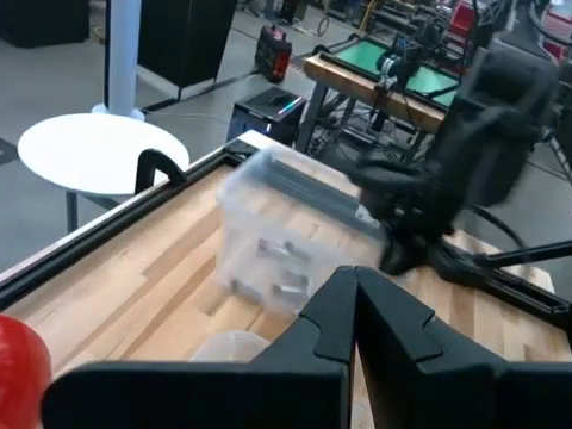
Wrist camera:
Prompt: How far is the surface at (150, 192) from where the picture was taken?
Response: 64.6 centimetres.

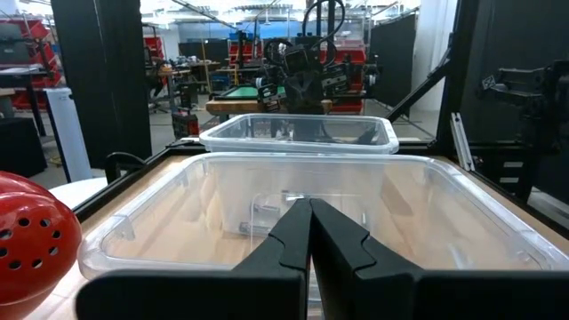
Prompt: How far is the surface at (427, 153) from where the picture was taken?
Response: 76.2 centimetres.

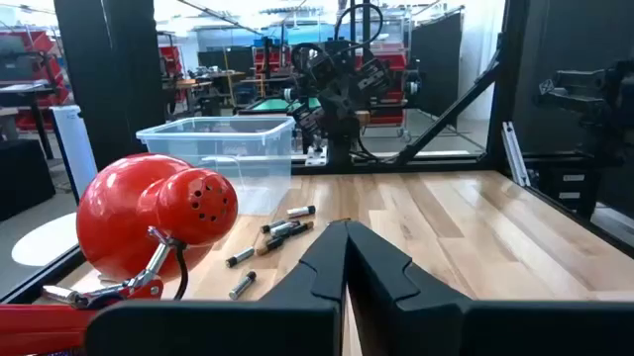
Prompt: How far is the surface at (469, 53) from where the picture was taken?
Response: 466.8 centimetres.

